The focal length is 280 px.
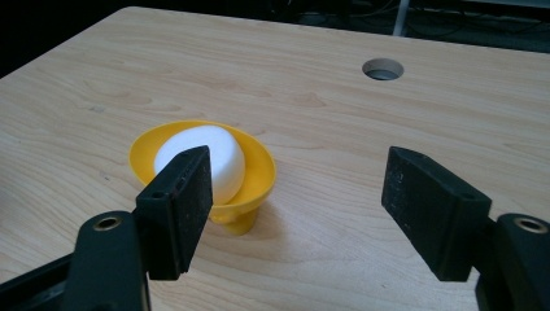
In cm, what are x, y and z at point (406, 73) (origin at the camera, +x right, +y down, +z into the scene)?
(16.2, -10.1, 34.5)

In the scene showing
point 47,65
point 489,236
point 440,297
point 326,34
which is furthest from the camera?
point 47,65

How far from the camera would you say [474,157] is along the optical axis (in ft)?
0.84

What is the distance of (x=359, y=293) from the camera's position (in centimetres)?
19.2

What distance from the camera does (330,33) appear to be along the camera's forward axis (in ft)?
1.41

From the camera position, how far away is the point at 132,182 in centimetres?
27.8

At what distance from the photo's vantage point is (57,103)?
1.265ft

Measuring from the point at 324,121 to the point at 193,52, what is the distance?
25.2cm

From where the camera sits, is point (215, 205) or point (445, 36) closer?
point (215, 205)

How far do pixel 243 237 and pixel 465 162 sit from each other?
0.21m

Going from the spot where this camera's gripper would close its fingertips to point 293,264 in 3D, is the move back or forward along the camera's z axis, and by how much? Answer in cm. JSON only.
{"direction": "forward", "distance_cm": 9.7}

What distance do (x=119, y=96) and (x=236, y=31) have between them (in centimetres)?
21.0

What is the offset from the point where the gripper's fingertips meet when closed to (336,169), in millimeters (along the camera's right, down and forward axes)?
(49, 6, 149)

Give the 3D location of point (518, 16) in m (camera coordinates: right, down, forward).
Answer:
(1.504, -0.860, 1.733)

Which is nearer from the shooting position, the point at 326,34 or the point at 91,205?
the point at 91,205

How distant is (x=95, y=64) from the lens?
445 mm

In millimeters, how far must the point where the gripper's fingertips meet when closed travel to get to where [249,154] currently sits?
115

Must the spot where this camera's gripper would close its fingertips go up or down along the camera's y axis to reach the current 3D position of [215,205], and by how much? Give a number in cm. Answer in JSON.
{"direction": "down", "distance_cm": 2.9}

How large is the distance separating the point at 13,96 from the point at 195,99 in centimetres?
28.5

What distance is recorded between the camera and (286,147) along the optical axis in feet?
0.94

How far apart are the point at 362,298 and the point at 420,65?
294mm

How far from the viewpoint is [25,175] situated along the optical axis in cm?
30.2

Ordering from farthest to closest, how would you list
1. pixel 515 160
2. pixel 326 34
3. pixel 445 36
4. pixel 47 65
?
pixel 445 36
pixel 47 65
pixel 326 34
pixel 515 160

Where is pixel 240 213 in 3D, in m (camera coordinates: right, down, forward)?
(-0.023, 0.040, 0.193)

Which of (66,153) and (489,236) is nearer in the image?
(489,236)

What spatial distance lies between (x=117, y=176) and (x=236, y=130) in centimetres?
14.6

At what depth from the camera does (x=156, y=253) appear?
0.232 ft
